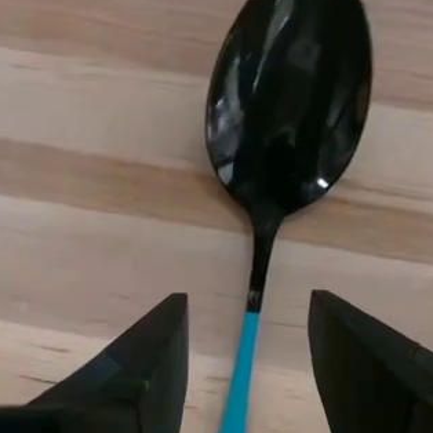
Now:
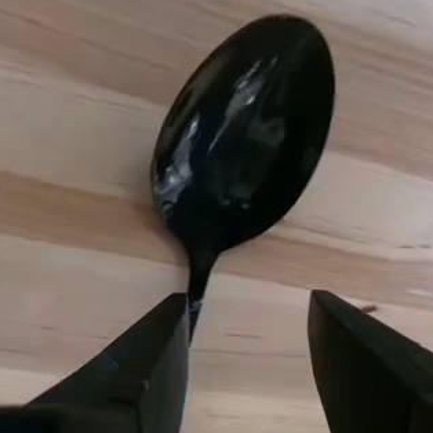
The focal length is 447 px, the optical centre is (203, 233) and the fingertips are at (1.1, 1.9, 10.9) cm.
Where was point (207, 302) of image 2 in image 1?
[273, 273]
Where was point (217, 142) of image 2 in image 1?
[259, 78]
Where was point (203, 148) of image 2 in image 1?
[247, 88]
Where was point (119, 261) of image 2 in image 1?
[189, 231]
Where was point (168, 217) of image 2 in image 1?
[229, 183]
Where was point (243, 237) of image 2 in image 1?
[303, 203]
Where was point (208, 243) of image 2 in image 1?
[269, 210]
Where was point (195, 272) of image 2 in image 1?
[258, 241]
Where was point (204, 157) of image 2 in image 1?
[250, 96]
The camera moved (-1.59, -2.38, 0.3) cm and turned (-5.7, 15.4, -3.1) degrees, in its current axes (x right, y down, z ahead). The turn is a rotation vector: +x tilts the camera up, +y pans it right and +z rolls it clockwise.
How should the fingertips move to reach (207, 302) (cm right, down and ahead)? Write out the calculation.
Same point in image 1: (273, 273)
Lens distortion: small
With the camera's turn undone = (273, 273) rotated by (5.7, -15.4, 3.1) degrees = (151, 229)
Shift in y = 229 − 302 = -73 px
Pixels from centre = 229 − 233 = -4 px
Depth = (focal length × move down − pixels from centre × move ahead) / shift = (447 × (-2.38) − (-4) × 0.3) / (-73) = (-1063.86 − (-1.2)) / (-73) = -1062.66 / (-73) = 14.6 cm
Right of the camera = (x − centre x) × depth / focal length = (207 − 203) × 14.6 / 447 = 0.1 cm
Down from the camera = (y − centre y) × depth / focal length = (302 − 233) × 14.6 / 447 = 2.3 cm
From the fingertips = (right, down, depth) − fingertips = (0.1, 2.3, 14.6) − (1.1, 1.9, 10.9) = (-1.0, 0.4, 3.7) cm
Between the fingers? no
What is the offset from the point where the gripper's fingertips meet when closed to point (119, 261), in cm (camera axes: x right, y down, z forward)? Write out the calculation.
Same point in image 1: (189, 231)
Lens distortion: small
With the camera's turn undone = (189, 231) rotated by (5.7, -15.4, 3.1) degrees = (66, 181)
Shift in y = 181 − 261 = -80 px
Pixels from centre = 181 − 233 = -52 px
Depth = (focal length × move down − pixels from centre × move ahead) / shift = (447 × (-2.38) − (-52) × 0.3) / (-80) = (-1063.86 − (-15.6)) / (-80) = -1048.26 / (-80) = 13.1 cm
Right of the camera = (x − centre x) × depth / focal length = (119 − 203) × 13.1 / 447 = -2.5 cm
Down from the camera = (y − centre y) × depth / focal length = (261 − 233) × 13.1 / 447 = 0.8 cm
From the fingertips = (right, down, depth) − fingertips = (-2.5, 0.8, 13.1) − (1.1, 1.9, 10.9) = (-3.6, -1.1, 2.2) cm
Between the fingers? no
